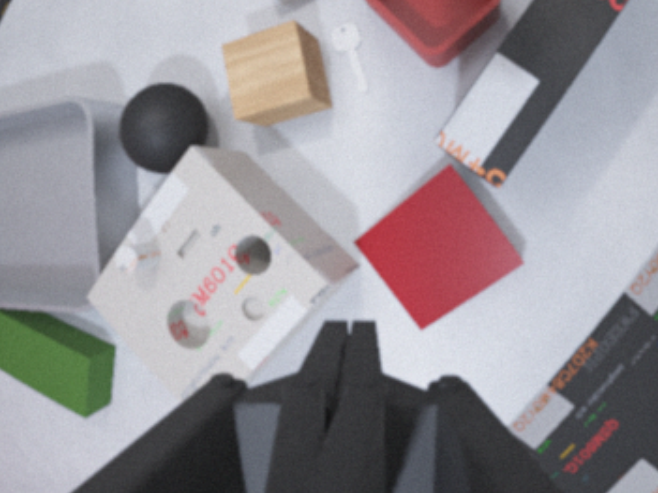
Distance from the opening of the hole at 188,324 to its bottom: 2.1 cm
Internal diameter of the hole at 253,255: 2.4 cm
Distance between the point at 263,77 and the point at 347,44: 7.2 cm
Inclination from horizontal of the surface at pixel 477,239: 15 deg
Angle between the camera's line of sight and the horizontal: 73 deg
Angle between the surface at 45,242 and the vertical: 90 deg
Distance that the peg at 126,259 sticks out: 2.7 cm
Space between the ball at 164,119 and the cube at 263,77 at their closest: 3.2 cm
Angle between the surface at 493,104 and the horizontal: 0 deg
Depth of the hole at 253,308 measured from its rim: 0.6 cm
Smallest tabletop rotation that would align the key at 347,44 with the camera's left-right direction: 71 deg
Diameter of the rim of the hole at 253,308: 1.6 cm
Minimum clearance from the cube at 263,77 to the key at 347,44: 1.0 cm
